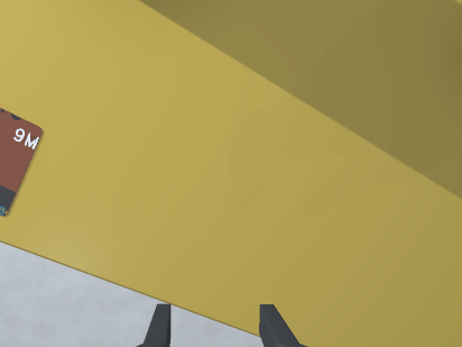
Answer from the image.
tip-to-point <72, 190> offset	left 3 inches, up 2 inches, forward 3 inches
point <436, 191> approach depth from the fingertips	3 inches
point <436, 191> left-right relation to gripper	right
